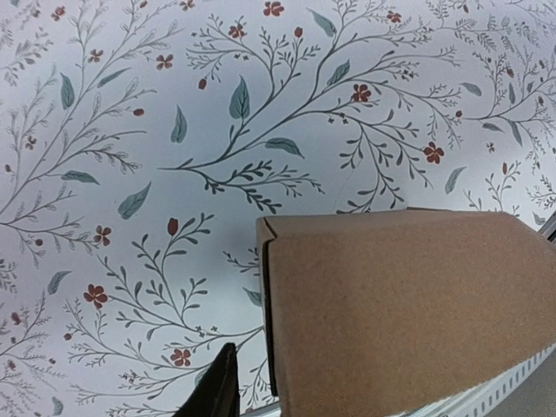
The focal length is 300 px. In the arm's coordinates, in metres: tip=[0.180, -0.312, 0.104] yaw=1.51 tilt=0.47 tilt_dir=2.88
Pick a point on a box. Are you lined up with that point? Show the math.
Box: at (396, 310)
Going straight down, the gripper lands at: (261, 286)
Offset right in the picture ≈ 0.031 m
Offset up in the picture ≈ 0.023 m (as if seen from straight overhead; perspective puts the point's pixel below the landing spot)
Picture right, in the arm's axes = (cos(yaw), sin(yaw)) = (cos(1.51), sin(1.51)) = (0.061, 0.998)
Picture up, in the arm's axes = (-sin(yaw), cos(yaw)) = (-0.998, 0.061)
Move = offset right × picture right + offset up × picture up = 0.031 × (0.061, 0.998) + 0.023 × (-0.998, 0.061) = (-0.021, 0.032) m
Goal = tip + move = (0.180, -0.312) + (-0.021, 0.032) = (0.159, -0.280) m
Length of the move = √((-0.021)² + 0.032²) = 0.038 m
Lined up (within 0.02 m)? 0.038 ≥ 0.02, so no
